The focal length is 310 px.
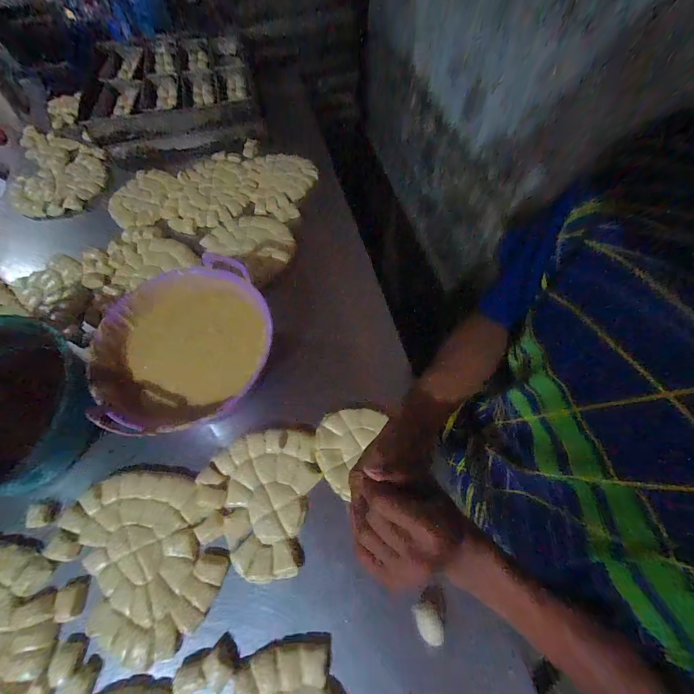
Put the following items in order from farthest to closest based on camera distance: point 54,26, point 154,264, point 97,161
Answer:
point 54,26
point 97,161
point 154,264

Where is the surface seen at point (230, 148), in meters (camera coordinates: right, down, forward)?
(-0.307, -0.525, 0.821)

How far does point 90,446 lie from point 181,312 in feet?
0.892

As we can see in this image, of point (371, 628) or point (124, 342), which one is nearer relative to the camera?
point (371, 628)

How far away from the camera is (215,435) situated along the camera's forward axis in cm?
54.6

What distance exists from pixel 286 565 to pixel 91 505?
317mm

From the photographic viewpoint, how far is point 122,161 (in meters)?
0.810

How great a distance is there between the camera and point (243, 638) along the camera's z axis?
0.421 m

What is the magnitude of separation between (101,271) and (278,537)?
0.669 meters

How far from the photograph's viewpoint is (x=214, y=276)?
553mm

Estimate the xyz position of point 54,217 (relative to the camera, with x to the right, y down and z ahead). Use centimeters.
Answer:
(-70.8, -31.4, 75.1)

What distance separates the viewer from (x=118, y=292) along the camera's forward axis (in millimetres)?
638

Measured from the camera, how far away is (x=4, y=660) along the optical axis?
403mm

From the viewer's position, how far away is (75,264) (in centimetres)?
68.8

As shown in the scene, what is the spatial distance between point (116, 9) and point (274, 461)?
2.527 m

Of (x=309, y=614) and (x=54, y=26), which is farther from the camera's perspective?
(x=54, y=26)

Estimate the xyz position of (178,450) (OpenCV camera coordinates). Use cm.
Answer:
(-29.2, 17.9, 53.9)

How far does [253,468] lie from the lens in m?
0.509

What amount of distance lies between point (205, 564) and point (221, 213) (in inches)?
27.71

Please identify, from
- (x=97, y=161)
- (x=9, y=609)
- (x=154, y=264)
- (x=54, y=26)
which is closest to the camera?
(x=9, y=609)

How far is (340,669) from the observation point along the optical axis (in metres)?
0.411

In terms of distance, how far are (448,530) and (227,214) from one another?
2.505 ft

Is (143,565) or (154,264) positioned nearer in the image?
(143,565)
